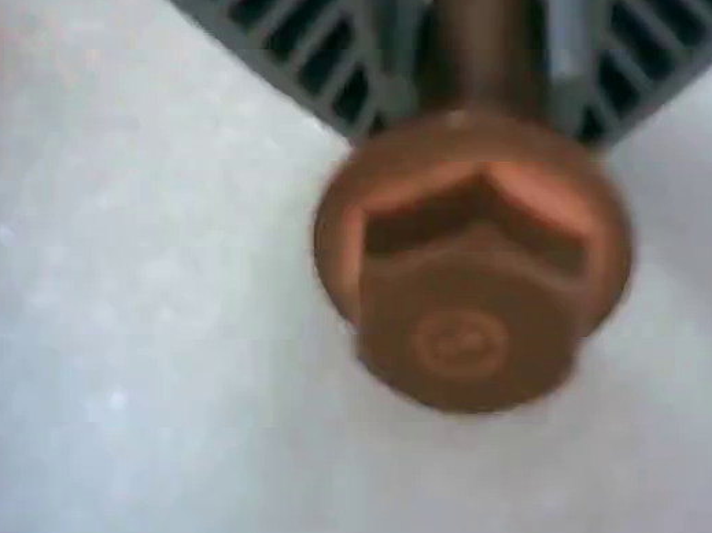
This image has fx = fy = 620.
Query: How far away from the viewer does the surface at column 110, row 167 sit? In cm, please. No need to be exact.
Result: 12
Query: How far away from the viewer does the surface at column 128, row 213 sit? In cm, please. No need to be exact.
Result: 12
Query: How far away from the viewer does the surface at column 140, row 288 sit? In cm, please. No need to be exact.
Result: 13
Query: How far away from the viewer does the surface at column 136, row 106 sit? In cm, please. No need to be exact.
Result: 11
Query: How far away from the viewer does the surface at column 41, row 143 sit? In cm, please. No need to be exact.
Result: 11
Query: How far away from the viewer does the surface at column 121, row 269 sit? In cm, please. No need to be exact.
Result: 13
